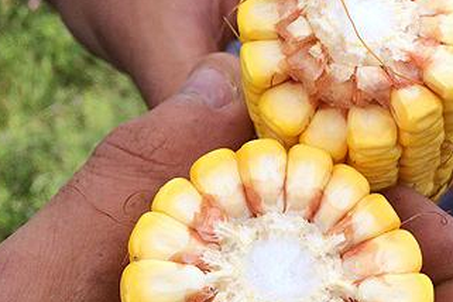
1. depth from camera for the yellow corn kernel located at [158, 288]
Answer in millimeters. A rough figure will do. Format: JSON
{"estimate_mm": 217}
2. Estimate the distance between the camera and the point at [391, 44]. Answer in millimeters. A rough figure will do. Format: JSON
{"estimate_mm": 235}
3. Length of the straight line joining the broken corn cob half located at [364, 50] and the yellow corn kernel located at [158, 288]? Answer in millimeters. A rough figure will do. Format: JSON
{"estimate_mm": 53}
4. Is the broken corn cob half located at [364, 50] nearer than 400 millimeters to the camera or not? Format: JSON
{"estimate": true}
